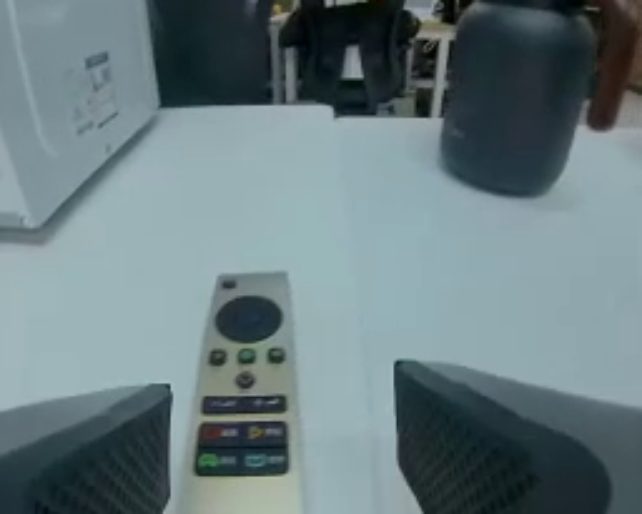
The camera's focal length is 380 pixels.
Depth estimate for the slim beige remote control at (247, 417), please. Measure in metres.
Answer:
roughly 0.155 m
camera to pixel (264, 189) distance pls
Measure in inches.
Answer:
roughly 13.1 in
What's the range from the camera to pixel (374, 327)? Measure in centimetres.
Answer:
roughly 22.5 cm
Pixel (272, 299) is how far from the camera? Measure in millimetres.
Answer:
roughly 211 mm
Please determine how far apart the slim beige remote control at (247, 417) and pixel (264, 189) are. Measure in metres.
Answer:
roughly 0.221 m
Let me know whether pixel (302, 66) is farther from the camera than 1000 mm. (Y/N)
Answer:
Y
